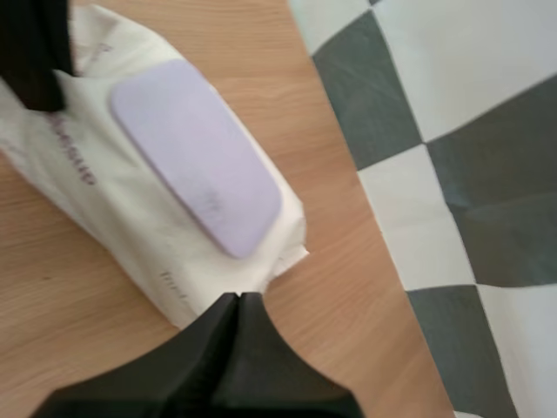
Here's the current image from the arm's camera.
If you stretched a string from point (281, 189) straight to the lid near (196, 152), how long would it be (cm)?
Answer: 6.9
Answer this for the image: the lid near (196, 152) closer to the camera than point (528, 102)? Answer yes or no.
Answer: yes
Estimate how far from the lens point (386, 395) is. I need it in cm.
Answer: 34.7
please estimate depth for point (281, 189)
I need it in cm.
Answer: 23.8
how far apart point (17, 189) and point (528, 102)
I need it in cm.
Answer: 36.3
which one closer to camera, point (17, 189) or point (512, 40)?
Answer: point (17, 189)
